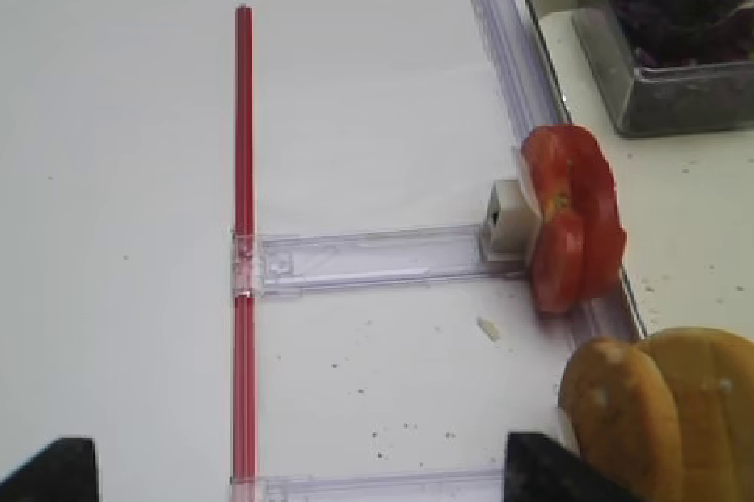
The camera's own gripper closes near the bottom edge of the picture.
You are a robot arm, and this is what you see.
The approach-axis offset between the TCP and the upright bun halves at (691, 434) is 13 cm.
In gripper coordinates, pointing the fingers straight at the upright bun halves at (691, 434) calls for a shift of 14 cm right and 7 cm down.
